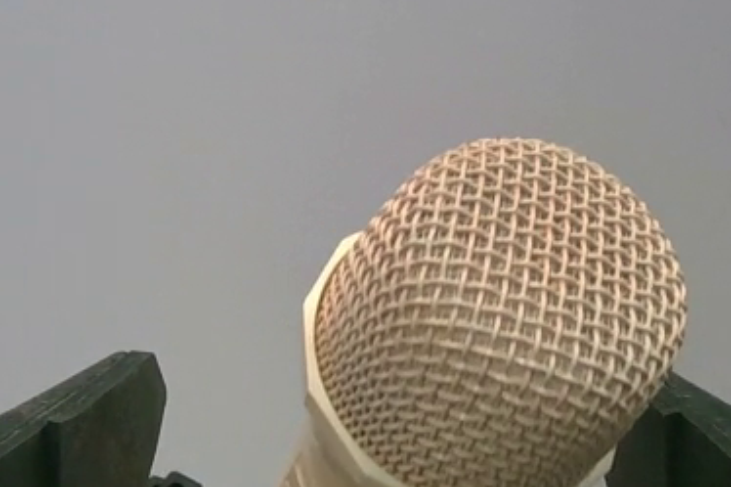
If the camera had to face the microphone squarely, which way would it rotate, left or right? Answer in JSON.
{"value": "right"}
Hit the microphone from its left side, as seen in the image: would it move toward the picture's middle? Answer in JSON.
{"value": "no"}
